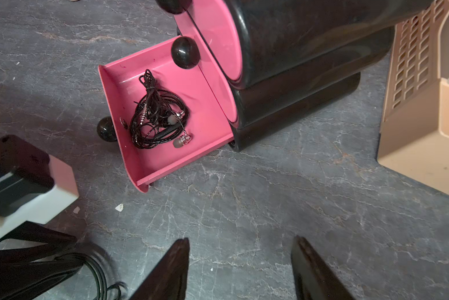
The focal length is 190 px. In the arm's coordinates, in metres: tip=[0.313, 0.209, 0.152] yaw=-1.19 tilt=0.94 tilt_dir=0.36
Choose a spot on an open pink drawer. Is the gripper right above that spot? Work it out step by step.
Open pink drawer: pixel (204, 95)
Going straight down, the gripper lands at: (234, 248)
Gap right in the picture ≈ -0.047 m
Gap up in the picture ≈ 0.188 m
Picture right, in the arm's axes = (cos(yaw), sin(yaw)) = (cos(-1.19), sin(-1.19)) = (0.372, -0.928)
Picture up, in the arm's axes = (-sin(yaw), cos(yaw)) = (0.928, 0.372)
Move = gap right * picture right + gap up * picture up = -0.047 * (0.372, -0.928) + 0.188 * (0.928, 0.372) = (0.157, 0.114) m
Target = tip + move = (0.313, 0.209) + (0.157, 0.114) = (0.470, 0.323) m
Length of the move = sqrt(0.157^2 + 0.114^2) = 0.194 m
Lined up (within 0.02 m)? 0.194 >= 0.02, so no
